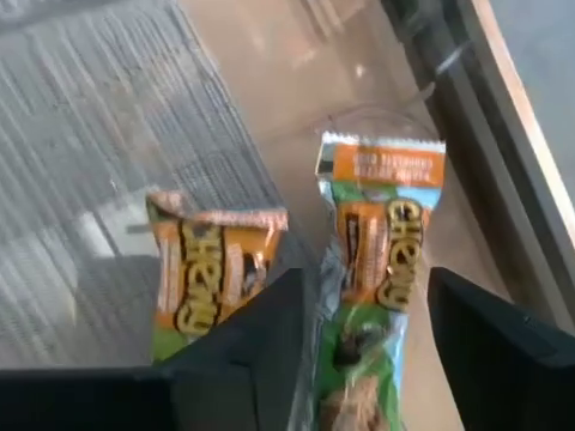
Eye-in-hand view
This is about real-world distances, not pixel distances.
What's the as-the-crow-flies distance from the spot at pixel 537,331 to the spot at pixel 232,213? Tell me briefly. -> Roughly 8.5 cm in a straight line.
Looking at this photo, is the spot at pixel 538,66 farther from the camera than the spot at pixel 6,138? (yes/no) -> yes
distance camera the spot at pixel 537,331
Tell me briefly. -> About 6.3 cm from the camera.
Would you say the spot at pixel 17,66 lies more than 7 cm from where the camera is? (yes/no) -> yes
Compute the norm of the vector from the spot at pixel 6,138 to the spot at pixel 285,190. Tell me briefly. -> Approximately 8.6 cm.
What's the distance from my viewpoint to the spot at pixel 285,190? Tell me briefly. -> 13.4 cm from the camera.
What's the distance between the spot at pixel 17,66 and the spot at pixel 538,66? Tell me briefly. -> About 18.9 cm.
distance camera the spot at pixel 232,213
Tell me briefly. -> Roughly 11.9 cm.
